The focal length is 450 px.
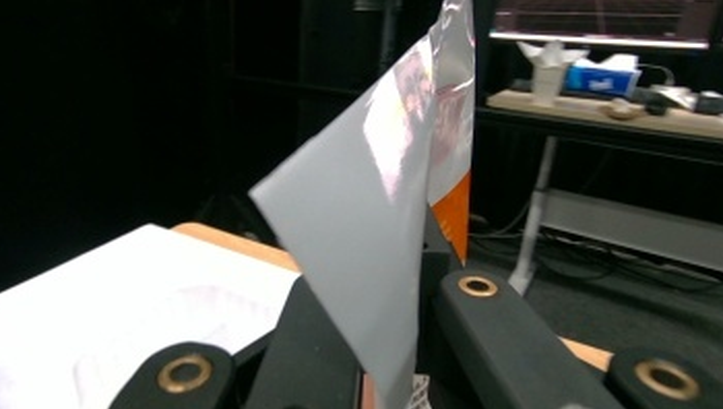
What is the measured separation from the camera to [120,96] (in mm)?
1233

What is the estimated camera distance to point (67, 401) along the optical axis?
14.92 inches

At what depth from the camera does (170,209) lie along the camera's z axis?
1.483 meters

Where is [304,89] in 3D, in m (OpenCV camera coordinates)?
(-0.171, -0.342, 1.329)

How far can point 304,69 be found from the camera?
1466 mm

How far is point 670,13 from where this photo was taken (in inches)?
52.77

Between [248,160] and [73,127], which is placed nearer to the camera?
[73,127]

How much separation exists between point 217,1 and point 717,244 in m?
1.713

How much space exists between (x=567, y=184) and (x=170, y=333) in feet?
5.222

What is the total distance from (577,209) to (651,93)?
480mm

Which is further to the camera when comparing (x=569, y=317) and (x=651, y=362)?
(x=569, y=317)

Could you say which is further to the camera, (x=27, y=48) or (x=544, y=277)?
(x=544, y=277)

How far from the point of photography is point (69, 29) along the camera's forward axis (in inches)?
42.32

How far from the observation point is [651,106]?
1.117 m

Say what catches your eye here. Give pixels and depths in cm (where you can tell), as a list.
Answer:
- pouch (387, 207)
- tissue box (604, 77): 124.1 cm

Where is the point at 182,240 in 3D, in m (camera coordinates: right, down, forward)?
(-0.258, 0.052, 0.636)

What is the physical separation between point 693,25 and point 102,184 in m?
1.764

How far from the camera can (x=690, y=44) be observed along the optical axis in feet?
4.424
